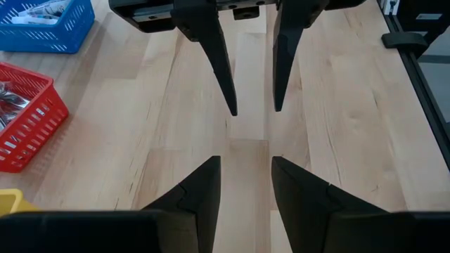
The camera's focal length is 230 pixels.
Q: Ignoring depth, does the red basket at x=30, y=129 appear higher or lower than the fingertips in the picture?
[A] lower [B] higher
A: [B]
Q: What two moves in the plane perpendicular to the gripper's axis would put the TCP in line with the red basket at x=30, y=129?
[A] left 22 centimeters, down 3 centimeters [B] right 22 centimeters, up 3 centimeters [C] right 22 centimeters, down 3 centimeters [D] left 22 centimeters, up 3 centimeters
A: [A]
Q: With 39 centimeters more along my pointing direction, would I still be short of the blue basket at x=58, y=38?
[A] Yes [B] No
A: [B]
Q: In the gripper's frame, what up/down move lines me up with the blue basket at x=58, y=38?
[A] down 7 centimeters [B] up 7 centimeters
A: [B]
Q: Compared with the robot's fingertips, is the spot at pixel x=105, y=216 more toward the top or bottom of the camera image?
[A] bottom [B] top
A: [A]
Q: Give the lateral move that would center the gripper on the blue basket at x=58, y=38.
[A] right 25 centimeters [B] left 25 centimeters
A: [B]
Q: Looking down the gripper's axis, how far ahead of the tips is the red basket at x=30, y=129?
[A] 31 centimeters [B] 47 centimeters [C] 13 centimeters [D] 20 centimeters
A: [C]
